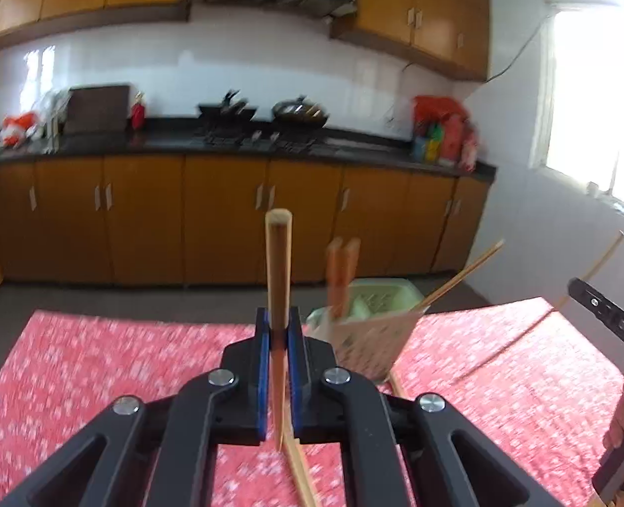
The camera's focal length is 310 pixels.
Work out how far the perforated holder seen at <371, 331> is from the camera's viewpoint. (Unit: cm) 34 cm
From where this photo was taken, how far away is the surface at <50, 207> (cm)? 105 cm
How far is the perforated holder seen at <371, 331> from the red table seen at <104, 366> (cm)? 36 cm
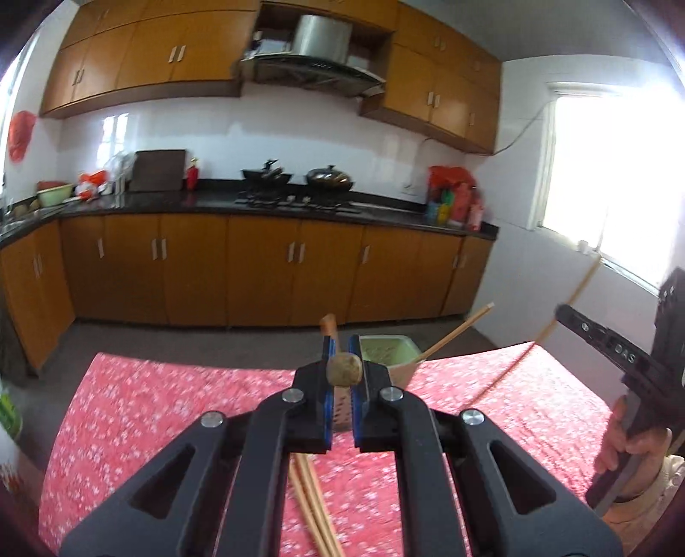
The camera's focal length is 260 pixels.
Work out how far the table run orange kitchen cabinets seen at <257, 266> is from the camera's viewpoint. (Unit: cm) 138 cm
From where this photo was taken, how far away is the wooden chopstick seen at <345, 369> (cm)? 9 cm
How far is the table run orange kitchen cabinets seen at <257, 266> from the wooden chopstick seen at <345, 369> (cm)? 138 cm
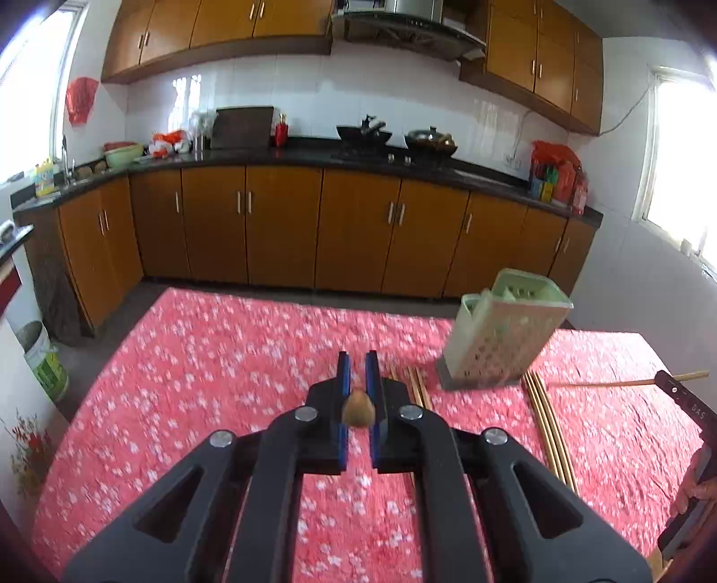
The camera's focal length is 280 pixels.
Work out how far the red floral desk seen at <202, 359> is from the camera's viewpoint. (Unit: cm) 30 cm
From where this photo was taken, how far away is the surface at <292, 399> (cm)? 28 cm
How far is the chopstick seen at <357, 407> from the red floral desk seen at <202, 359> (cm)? 30 cm
